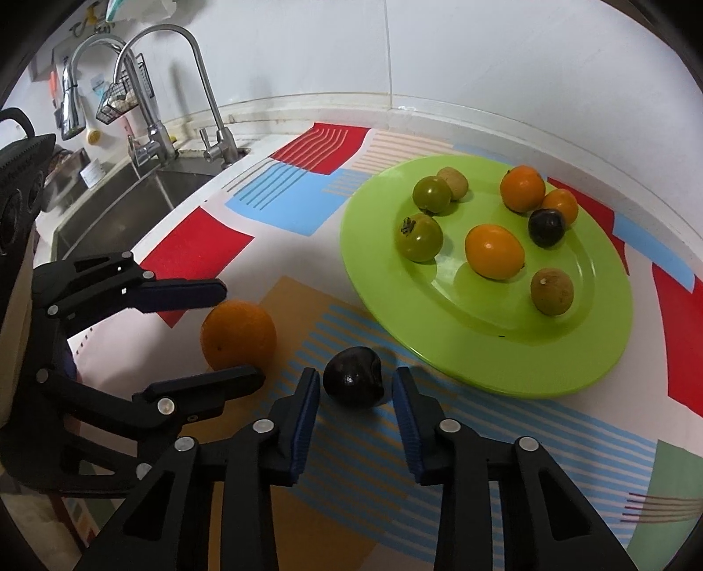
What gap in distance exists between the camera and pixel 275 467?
6.3 centimetres

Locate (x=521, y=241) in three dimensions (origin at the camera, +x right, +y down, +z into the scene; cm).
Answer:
(12.0, -4.4, 16.6)

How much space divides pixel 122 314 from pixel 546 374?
0.292 metres

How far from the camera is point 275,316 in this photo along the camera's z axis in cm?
15.3

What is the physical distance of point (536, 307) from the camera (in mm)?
130

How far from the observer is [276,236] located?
0.194m

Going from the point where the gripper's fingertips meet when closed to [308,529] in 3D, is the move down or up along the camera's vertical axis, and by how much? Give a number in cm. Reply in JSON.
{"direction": "down", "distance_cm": 6.4}

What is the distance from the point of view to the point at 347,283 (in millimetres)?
162

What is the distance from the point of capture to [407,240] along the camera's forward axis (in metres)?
0.148

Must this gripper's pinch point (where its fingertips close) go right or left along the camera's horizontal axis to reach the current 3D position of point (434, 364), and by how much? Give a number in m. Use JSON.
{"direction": "right", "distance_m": 0.033}

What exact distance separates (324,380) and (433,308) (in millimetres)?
64

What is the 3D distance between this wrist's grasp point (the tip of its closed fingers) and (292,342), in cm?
4.0

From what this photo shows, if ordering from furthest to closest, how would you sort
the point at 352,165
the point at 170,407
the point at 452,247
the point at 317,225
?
the point at 352,165 > the point at 317,225 > the point at 452,247 > the point at 170,407

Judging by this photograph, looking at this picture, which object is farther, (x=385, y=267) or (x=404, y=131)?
(x=404, y=131)

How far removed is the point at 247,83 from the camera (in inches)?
11.85

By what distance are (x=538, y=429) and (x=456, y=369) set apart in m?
0.059

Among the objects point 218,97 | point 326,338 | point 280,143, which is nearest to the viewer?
point 326,338

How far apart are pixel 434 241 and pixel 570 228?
132mm

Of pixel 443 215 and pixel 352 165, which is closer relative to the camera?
pixel 443 215

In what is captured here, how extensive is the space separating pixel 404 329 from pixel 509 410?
6.8 cm

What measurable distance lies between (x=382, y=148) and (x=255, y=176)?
135mm

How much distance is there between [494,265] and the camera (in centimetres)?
13.5

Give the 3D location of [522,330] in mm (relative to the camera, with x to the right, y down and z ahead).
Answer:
(91, 15, 127)

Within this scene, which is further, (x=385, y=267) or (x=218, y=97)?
(x=218, y=97)

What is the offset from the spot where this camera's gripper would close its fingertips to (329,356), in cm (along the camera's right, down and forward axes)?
(-1.5, -0.9, 0.7)

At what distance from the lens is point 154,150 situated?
1.245ft

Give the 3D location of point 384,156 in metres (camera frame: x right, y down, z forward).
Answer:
(0.029, -0.150, 0.248)
